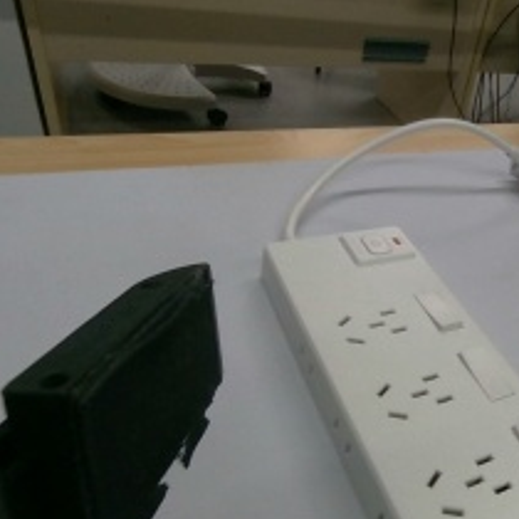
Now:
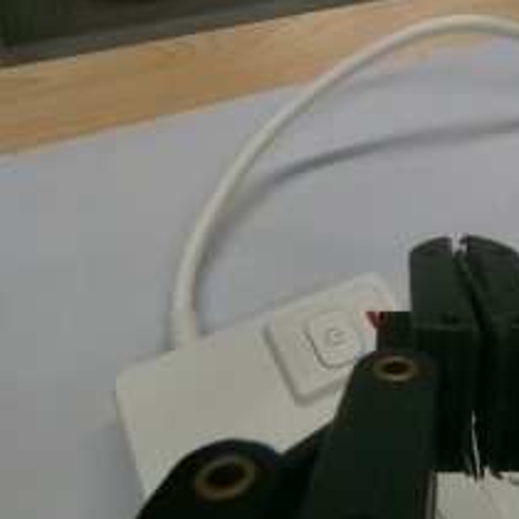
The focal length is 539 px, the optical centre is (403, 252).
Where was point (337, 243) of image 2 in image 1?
[372, 228]
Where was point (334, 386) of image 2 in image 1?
[376, 261]
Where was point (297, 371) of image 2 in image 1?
[358, 253]
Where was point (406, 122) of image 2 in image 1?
[414, 181]
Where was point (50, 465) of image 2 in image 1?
[219, 292]
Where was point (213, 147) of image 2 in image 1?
[301, 178]
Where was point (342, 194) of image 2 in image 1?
[375, 208]
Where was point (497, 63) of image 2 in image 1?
[473, 161]
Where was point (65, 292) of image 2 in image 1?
[221, 228]
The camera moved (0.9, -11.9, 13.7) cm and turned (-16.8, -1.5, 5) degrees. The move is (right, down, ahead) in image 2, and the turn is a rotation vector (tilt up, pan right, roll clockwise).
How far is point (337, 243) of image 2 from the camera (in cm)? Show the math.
In image 1: (372, 228)
Lens distortion: small
With the camera's turn undone = (372, 228) rotated by (16.8, 1.5, -5) degrees = (376, 65)
Disparity in y = 65 − 243 = -178 px
Pixels from centre = 65 − 252 = -187 px
Depth = (focal length × move down − pixels from centre × move ahead) ÷ disparity = (539 × (-11.9) − (-187) × 13.7) ÷ (-178) = (-6414.1 − (-2561.9)) ÷ (-178) = -3852.2 ÷ (-178) = 21.6 cm
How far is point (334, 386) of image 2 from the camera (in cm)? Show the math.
In image 1: (376, 261)
Lens distortion: small
With the camera's turn undone = (376, 261) rotated by (16.8, 1.5, -5) degrees = (383, 101)
Disparity in y = 101 − 386 = -285 px
Pixels from centre = 101 − 252 = -151 px
Depth = (focal length × move down − pixels from centre × move ahead) ÷ disparity = (539 × (-11.9) − (-151) × 13.7) ÷ (-285) = (-6414.1 − (-2068.7)) ÷ (-285) = -4345.4 ÷ (-285) = 15.2 cm
